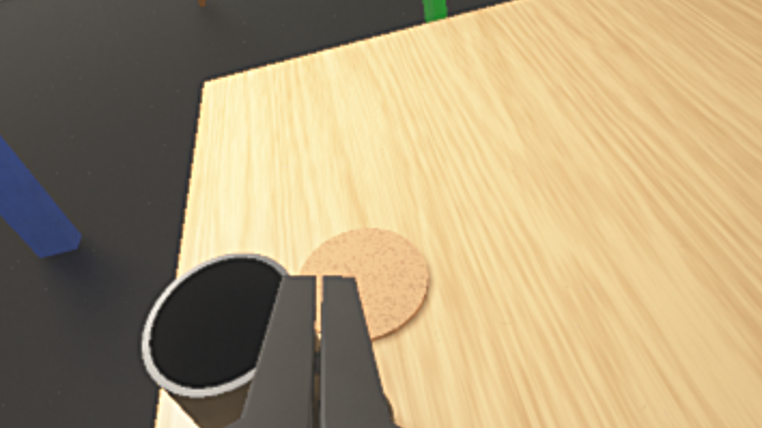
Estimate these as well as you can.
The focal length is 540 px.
Query: Is the coaster at pixel [377, 272] left or right of the robot hand?
Result: right
Query: Is the mug at pixel [218, 338] left or right of the robot hand?
Result: left
Query: Is the spot at [401, 226] left or right of the robot hand?
Result: right
Query: Find the distance between the mug at pixel [218, 338] and the camera. No need to be exact. Don't use digits.
Result: twenty-nine centimetres
